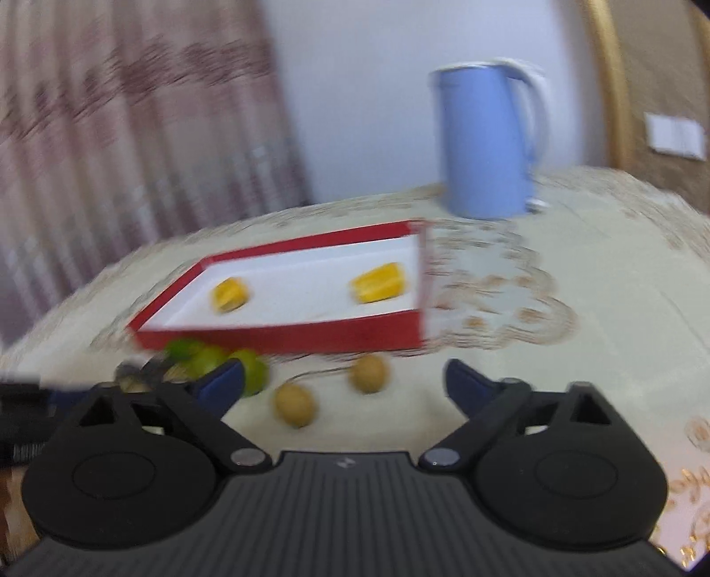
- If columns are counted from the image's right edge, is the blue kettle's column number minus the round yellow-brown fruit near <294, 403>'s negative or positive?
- Negative.
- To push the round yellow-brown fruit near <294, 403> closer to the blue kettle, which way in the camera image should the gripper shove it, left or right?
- Right.
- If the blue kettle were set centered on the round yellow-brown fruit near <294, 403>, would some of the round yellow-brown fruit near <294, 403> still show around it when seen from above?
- No.
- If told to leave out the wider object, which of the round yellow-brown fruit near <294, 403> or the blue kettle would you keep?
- The round yellow-brown fruit.
